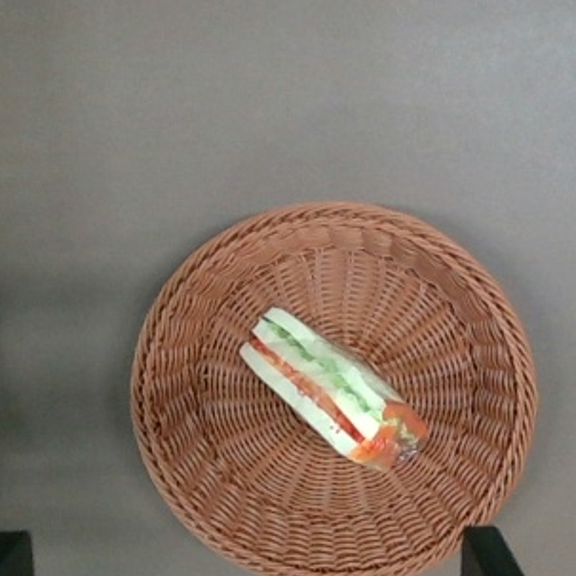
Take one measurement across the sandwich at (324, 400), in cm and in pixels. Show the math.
True span ≈ 5.4 cm
Edge pixels: (306, 423), (359, 361)
Apparent span = √((359 - 306)² + (423 - 361)²) = 82 px
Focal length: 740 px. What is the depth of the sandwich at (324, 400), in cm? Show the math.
Depth = focal length × true span / apparent span = 740 × 5.4 / 82 = 48.7 cm
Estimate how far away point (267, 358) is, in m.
0.533
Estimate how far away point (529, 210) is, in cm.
55.8
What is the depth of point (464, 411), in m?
0.574
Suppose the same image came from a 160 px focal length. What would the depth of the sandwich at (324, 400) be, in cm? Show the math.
Depth = focal length × true span / apparent span = 160 × 5.4 / 82 = 10.5 cm
